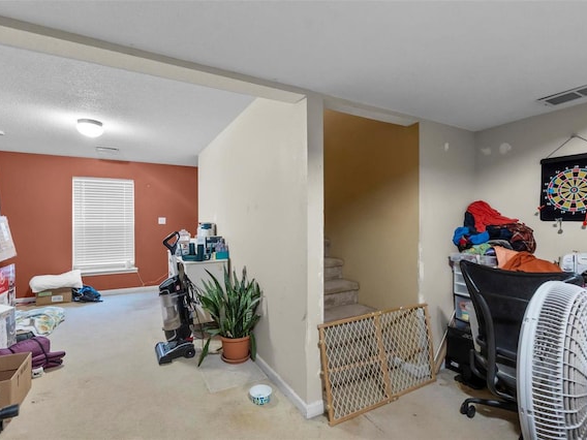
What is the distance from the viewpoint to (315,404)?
2.02 m

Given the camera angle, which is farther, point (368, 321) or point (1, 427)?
point (368, 321)

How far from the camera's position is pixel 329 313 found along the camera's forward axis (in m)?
2.83

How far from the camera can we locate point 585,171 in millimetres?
2265

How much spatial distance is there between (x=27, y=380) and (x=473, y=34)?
3.59 meters

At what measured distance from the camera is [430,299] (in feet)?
8.63

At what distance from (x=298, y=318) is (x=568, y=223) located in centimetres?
222

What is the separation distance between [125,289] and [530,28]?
591 centimetres

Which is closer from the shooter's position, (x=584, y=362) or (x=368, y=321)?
(x=584, y=362)

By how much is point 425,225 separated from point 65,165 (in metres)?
5.38

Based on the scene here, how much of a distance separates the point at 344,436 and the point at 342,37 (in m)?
2.20

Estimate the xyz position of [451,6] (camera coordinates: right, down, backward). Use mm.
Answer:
(633, -857, -1220)

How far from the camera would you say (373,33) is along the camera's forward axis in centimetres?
140

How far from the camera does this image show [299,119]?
6.87 feet

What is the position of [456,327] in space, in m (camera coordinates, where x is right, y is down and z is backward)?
(1.39, 0.93, -2.60)

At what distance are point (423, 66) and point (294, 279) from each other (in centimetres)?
156

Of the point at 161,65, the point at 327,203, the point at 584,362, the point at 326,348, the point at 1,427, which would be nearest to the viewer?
the point at 584,362

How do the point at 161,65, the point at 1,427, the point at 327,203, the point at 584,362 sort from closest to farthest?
1. the point at 584,362
2. the point at 1,427
3. the point at 161,65
4. the point at 327,203

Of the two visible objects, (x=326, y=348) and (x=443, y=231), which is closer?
(x=326, y=348)

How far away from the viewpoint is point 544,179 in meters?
2.48

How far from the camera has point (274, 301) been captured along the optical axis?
2.47 meters

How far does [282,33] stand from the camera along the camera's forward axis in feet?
4.59

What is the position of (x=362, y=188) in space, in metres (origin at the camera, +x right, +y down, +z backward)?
(0.70, -0.32, -3.08)
